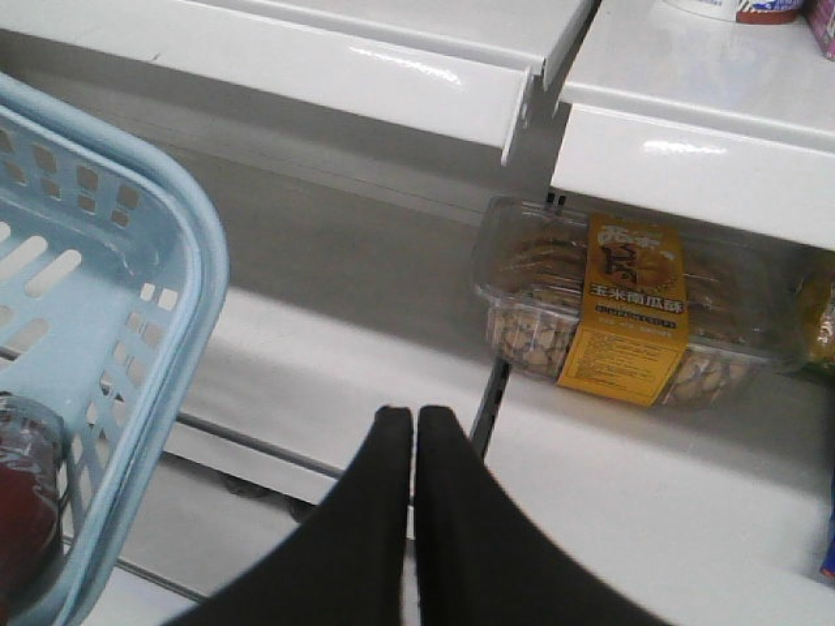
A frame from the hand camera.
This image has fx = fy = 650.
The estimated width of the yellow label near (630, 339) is 7.4 cm.
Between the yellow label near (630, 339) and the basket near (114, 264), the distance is 33.6 cm.
